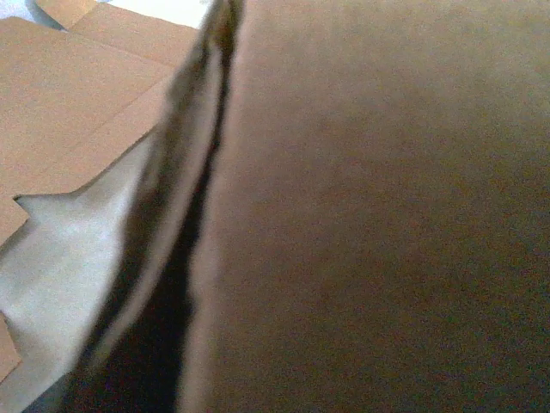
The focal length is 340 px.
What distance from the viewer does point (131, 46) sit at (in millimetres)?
301

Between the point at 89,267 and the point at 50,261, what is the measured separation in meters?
0.03

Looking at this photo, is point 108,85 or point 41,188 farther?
point 108,85

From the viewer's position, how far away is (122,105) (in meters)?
0.26

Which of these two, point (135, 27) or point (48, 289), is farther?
point (135, 27)

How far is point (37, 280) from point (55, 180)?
7.1 cm

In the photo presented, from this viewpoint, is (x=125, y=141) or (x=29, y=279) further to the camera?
(x=125, y=141)

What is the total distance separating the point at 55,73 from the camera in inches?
11.29

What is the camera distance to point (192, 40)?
295 mm

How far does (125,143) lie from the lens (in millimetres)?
235

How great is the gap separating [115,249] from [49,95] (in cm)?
16.8

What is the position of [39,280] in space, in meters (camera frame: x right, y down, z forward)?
(-0.126, 0.039, 0.183)

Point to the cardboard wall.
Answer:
[369,216]

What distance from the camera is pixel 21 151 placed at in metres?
0.24

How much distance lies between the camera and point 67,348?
0.16 metres

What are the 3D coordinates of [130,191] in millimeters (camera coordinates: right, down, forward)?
(-87, -11, 212)

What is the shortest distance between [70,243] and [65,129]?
0.331 feet

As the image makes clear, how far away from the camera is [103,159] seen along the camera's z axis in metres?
0.23
